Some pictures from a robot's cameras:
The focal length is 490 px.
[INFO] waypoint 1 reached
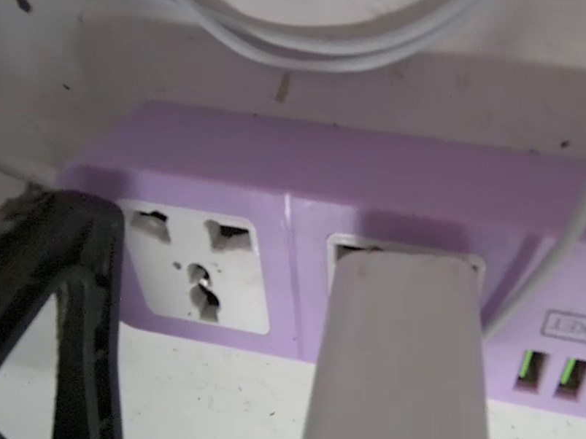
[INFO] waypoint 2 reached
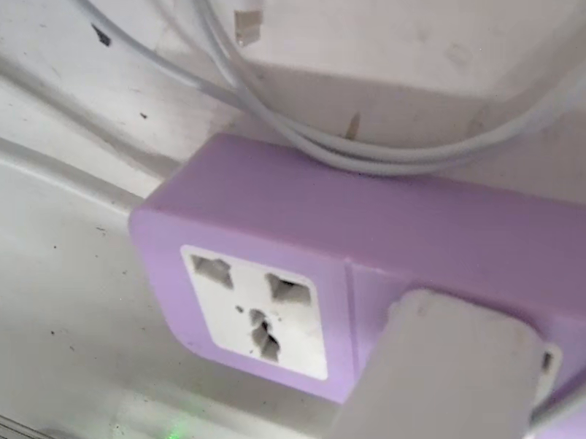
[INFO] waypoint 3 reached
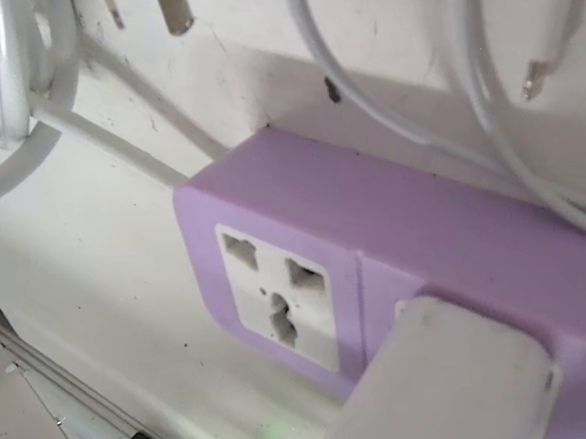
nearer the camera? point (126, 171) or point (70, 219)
point (126, 171)
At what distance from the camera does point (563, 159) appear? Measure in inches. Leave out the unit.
3.0
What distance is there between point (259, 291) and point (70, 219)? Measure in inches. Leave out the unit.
5.8
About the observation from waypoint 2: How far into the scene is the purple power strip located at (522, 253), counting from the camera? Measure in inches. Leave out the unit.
3.0
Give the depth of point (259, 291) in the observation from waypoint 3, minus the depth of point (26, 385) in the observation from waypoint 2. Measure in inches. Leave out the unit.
-7.4
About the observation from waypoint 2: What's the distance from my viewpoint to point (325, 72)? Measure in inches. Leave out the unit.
3.6
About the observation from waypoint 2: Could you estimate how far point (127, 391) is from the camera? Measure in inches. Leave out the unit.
9.5
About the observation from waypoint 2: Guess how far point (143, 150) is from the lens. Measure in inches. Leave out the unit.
5.1
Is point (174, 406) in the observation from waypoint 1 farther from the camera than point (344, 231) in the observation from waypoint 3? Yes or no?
Yes.
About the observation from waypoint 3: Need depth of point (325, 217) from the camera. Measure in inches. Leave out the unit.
3.7
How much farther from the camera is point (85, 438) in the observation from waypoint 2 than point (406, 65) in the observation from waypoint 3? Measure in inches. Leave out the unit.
9.1
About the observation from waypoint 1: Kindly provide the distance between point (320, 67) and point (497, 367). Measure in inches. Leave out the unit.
2.9
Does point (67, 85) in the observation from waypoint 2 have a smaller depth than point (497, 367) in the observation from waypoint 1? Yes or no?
No.
